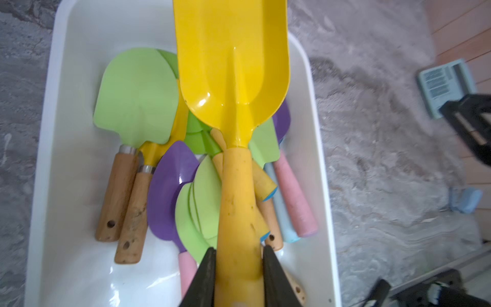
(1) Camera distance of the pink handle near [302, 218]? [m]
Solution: Around 0.188m.
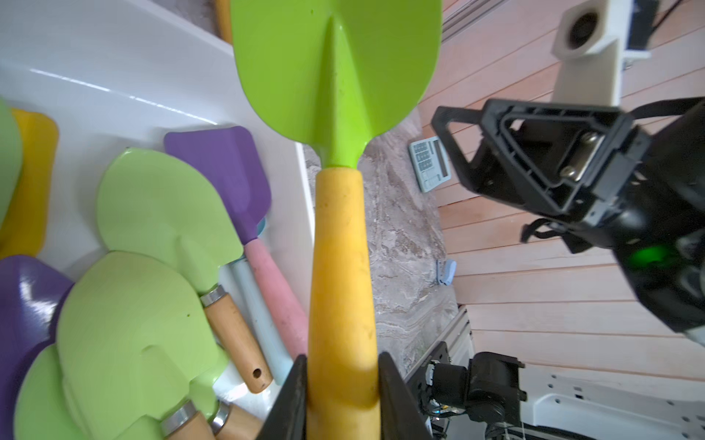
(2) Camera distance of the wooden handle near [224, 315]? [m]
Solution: Around 0.190m.
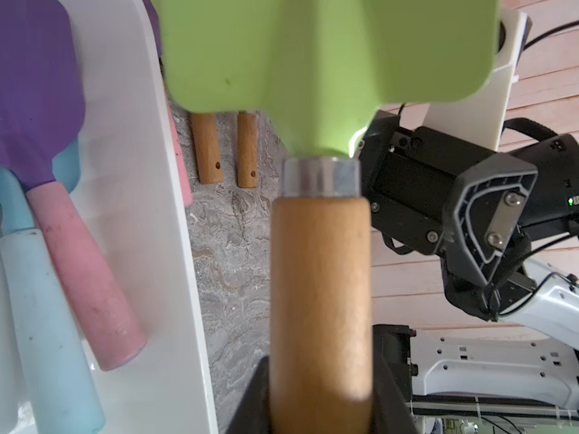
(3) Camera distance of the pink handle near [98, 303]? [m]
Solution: Around 0.178m.
